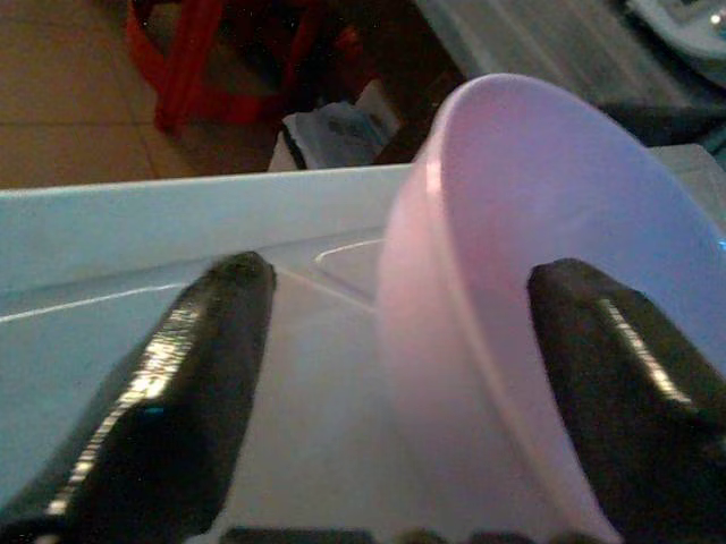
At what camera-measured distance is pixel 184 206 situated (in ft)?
0.40

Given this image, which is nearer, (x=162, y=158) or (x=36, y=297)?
(x=36, y=297)

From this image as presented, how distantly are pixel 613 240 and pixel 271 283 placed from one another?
4.99 inches

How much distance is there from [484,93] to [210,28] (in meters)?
0.88

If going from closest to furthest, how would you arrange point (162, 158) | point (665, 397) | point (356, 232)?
point (665, 397), point (356, 232), point (162, 158)

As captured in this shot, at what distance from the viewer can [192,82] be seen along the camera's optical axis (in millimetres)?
922

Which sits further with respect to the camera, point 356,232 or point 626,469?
point 356,232

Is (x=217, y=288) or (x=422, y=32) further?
(x=422, y=32)

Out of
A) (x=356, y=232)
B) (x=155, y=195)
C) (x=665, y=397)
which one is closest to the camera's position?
(x=665, y=397)

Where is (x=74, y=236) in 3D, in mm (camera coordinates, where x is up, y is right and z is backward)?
(7, -65, -104)

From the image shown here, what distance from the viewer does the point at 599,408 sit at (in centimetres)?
7.1

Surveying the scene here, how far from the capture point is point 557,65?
35.1cm

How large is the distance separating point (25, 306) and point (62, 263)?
12mm

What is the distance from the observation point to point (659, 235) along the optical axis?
0.534ft

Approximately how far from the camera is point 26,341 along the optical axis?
8.9cm

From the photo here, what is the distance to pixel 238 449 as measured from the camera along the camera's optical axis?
0.08 meters

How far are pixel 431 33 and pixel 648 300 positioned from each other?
287mm

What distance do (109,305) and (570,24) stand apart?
474mm

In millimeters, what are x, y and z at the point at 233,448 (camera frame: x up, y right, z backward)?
(-31, -22, -77)

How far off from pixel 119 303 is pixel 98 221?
2.2 centimetres

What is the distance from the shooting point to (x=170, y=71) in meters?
0.93

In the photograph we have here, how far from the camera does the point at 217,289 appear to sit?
3.07 inches

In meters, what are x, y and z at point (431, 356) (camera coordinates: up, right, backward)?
(-0.015, 0.011, -0.075)
